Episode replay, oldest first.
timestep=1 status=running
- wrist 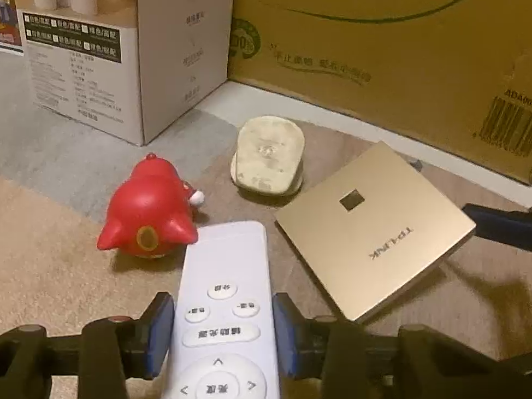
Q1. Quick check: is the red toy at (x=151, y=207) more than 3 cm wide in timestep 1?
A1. Yep

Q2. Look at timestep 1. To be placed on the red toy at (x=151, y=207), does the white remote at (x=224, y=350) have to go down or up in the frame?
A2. Up

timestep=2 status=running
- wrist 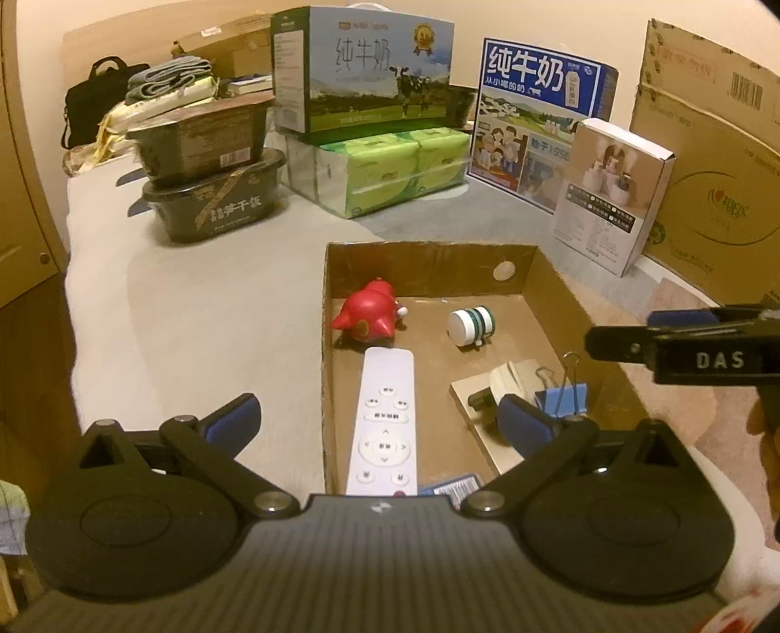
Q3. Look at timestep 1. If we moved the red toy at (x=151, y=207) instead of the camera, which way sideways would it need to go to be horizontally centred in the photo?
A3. Right

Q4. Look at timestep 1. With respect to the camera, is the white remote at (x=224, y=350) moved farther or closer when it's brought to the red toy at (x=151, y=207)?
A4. Farther

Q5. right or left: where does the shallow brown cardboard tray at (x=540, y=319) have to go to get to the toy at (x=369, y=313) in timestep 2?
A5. Left

